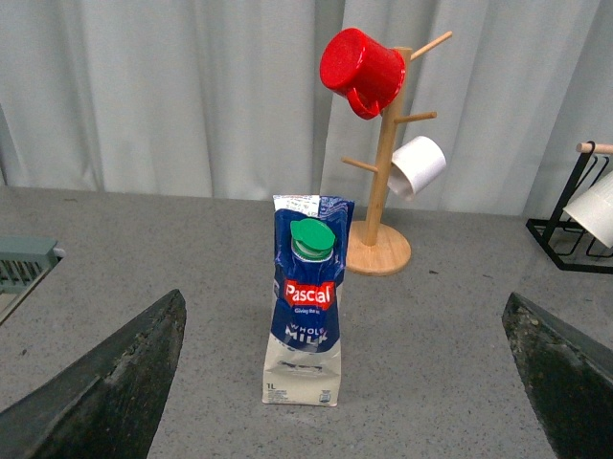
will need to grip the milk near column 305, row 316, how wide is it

4.9 centimeters

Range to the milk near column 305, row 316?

28.2 centimeters

